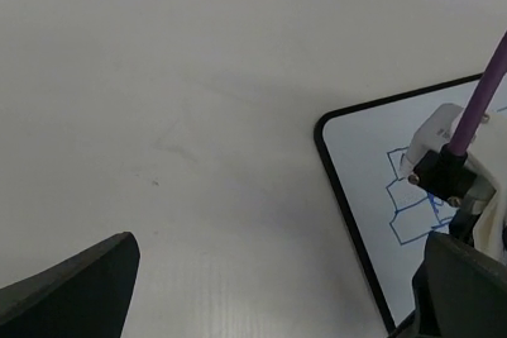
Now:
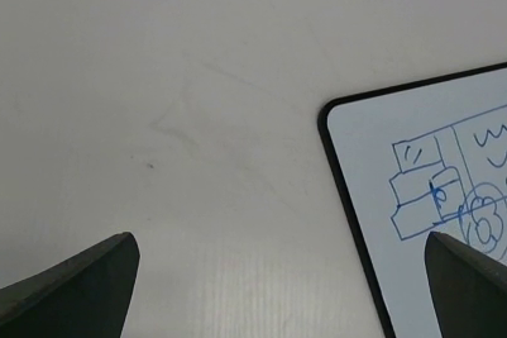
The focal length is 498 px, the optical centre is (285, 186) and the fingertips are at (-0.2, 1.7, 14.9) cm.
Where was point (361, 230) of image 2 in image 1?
[361, 237]
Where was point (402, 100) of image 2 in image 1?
[395, 110]
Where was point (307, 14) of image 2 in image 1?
[300, 34]
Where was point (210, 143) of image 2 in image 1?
[211, 159]
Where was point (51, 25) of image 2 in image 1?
[57, 57]
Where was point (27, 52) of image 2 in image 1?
[34, 83]
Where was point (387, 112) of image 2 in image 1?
[381, 122]
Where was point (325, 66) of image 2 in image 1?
[319, 82]
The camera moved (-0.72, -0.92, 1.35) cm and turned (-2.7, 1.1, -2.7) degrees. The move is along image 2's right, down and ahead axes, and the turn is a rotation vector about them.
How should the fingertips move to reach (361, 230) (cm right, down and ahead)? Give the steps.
In image 1: (361, 237)
Lens distortion: small, but the parallax is too slight for a reliable depth
Depth by eye ~ 35.5 cm
Right of the camera = (x - centre x) * depth / focal length = (361 - 285) * 35.5 / 498 = 5.4 cm
Down from the camera = (y - centre y) * depth / focal length = (230 - 186) * 35.5 / 498 = 3.1 cm
Offset = (right, down, depth) - fingertips = (5.4, 3.1, 35.5) - (-0.2, 1.7, 14.9) = (5.6, 1.4, 20.6) cm
Between the fingers? no
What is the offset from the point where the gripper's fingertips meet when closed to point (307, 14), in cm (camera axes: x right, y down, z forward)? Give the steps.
In image 1: (300, 34)
Lens distortion: small
Without the rotation = (300, 34) rotated by (2.7, -1.1, 2.7) degrees = (298, 9)
Shift in x = 298 - 307 = -9 px, too small to triangulate
Depth by eye ~ 37.5 cm
Right of the camera = (x - centre x) * depth / focal length = (307 - 285) * 37.5 / 498 = 1.7 cm
Down from the camera = (y - centre y) * depth / focal length = (14 - 186) * 37.5 / 498 = -13.0 cm
Offset = (right, down, depth) - fingertips = (1.7, -13.0, 37.5) - (-0.2, 1.7, 14.9) = (1.9, -14.7, 22.6) cm
Between the fingers? no
